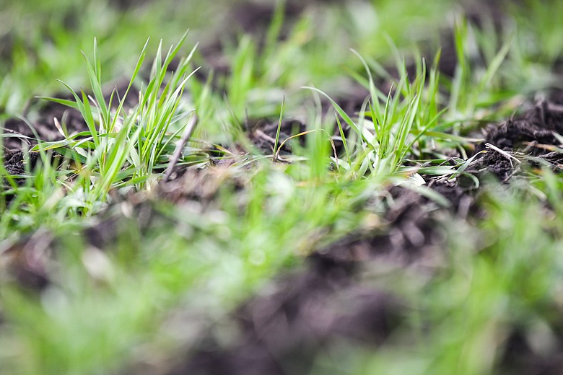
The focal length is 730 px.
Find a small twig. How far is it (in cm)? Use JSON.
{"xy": [180, 147], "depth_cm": 45.8}
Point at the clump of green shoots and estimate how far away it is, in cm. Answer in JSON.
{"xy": [125, 127], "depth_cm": 45.3}
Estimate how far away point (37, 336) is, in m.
0.348
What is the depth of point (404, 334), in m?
0.362
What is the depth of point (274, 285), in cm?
39.1
